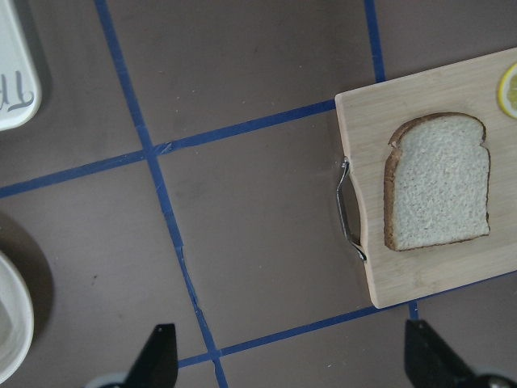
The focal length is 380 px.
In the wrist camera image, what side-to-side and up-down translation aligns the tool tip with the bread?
16.5 cm to the right, then 5.8 cm up
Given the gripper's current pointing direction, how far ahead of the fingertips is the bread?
Around 22.6 cm
